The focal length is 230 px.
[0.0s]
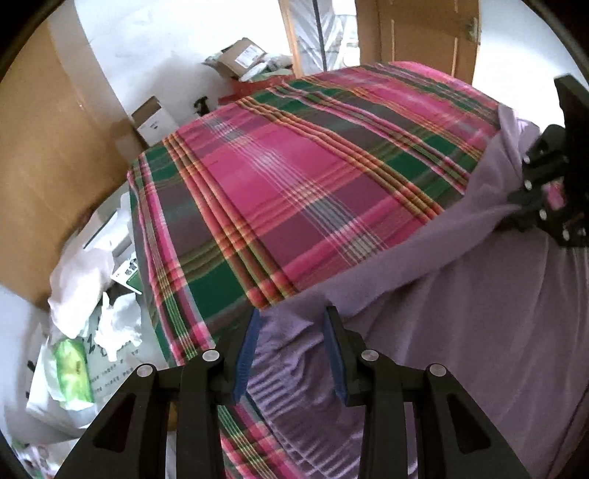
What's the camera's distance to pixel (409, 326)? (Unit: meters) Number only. 0.124
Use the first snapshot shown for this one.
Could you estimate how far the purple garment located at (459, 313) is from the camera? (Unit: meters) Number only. 0.123
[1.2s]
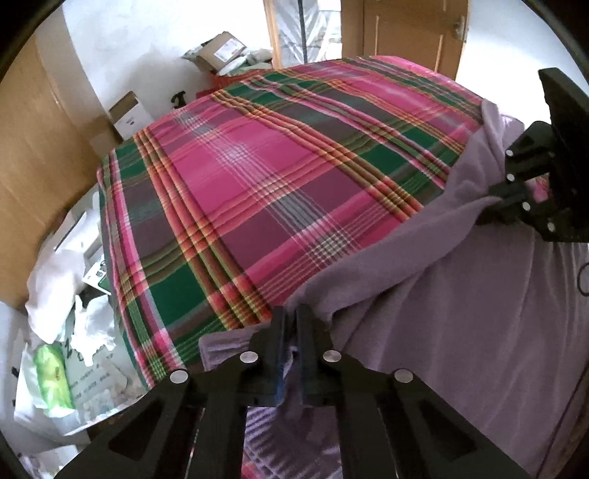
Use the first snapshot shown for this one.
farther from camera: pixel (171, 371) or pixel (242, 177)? pixel (242, 177)
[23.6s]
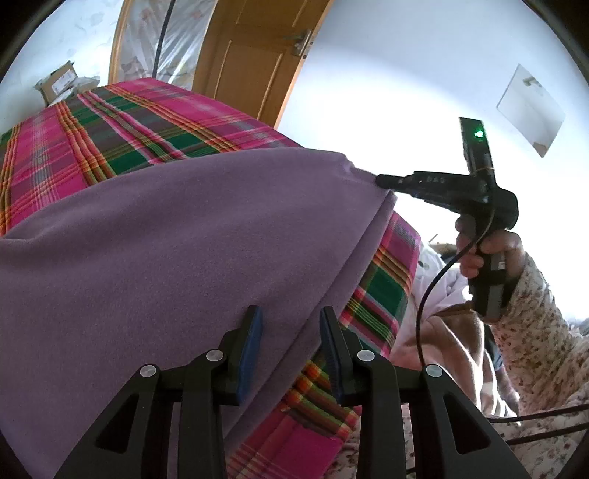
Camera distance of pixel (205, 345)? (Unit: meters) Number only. 0.102
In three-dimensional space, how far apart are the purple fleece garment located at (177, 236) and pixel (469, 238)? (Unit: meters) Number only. 0.275
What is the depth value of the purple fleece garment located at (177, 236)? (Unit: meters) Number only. 0.129
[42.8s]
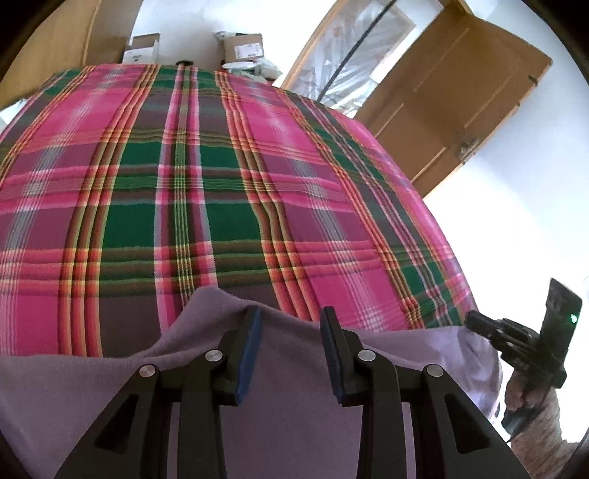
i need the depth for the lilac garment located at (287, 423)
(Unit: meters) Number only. 0.107
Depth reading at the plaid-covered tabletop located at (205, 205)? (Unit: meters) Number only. 0.157
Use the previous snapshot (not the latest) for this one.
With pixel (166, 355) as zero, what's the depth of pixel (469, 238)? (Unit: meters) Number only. 0.103
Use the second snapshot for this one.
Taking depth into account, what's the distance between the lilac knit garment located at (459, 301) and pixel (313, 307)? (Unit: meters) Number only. 0.101
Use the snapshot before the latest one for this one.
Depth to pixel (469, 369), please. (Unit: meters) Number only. 0.342
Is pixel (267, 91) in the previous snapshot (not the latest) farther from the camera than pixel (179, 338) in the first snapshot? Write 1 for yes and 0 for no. 1
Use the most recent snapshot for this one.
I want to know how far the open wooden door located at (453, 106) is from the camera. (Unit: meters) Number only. 0.918
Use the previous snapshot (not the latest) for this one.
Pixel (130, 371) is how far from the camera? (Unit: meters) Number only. 0.077
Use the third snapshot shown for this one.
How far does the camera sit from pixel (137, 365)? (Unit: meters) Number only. 0.081
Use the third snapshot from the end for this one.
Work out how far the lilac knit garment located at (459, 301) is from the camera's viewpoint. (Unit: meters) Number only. 0.119
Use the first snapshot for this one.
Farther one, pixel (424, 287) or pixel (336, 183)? pixel (336, 183)
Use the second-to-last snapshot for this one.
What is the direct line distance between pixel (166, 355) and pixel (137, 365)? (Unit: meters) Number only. 0.017
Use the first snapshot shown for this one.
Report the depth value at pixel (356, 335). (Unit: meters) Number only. 0.091
